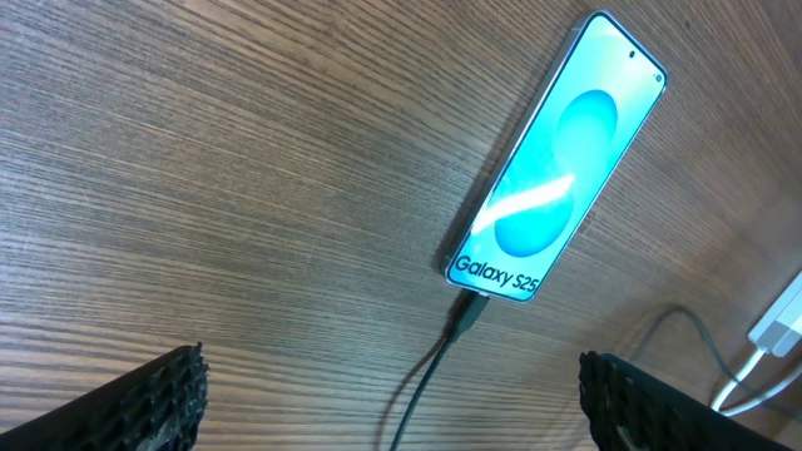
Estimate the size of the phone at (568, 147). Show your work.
Physical size ≈ 14.6 cm
Endpoints: (487, 293), (631, 36)
Size in the image = √((631 − 487)² + (293 − 36)²) = 295 px
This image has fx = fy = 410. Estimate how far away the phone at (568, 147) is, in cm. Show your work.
Depth = focal length × physical size / size in the image = 410 × 14.6 / 295 = 20.3 cm
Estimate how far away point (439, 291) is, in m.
0.224
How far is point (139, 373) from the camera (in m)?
0.075
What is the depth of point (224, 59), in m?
0.137
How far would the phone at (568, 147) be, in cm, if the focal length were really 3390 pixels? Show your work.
Depth = focal length × physical size / size in the image = 3390 × 14.6 / 295 = 167.8 cm
